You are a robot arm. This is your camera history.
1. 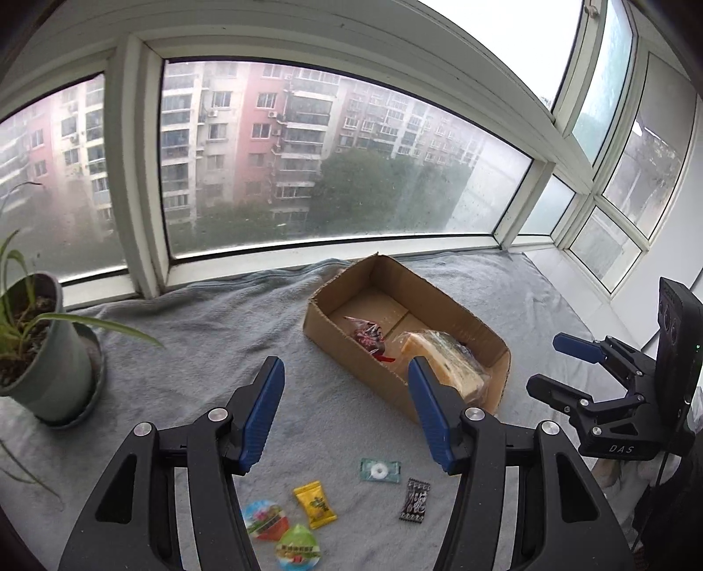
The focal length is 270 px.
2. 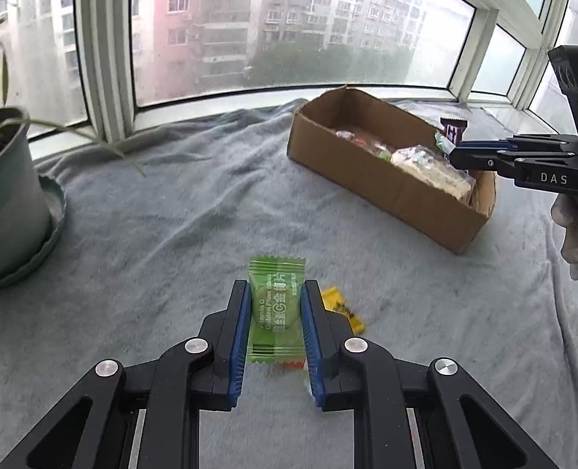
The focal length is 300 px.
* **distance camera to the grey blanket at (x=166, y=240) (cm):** 25
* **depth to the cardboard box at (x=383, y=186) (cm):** 31
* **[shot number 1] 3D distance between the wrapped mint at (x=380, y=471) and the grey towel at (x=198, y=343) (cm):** 26
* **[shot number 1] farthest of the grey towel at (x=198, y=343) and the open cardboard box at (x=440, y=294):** open cardboard box
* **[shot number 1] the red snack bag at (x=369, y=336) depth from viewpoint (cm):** 32
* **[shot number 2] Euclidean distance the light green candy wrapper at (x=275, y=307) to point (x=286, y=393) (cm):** 11
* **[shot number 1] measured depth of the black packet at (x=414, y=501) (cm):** 21
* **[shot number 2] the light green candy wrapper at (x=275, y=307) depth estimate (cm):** 11
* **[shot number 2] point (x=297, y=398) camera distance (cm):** 19
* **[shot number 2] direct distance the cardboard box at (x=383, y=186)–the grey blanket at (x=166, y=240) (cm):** 23
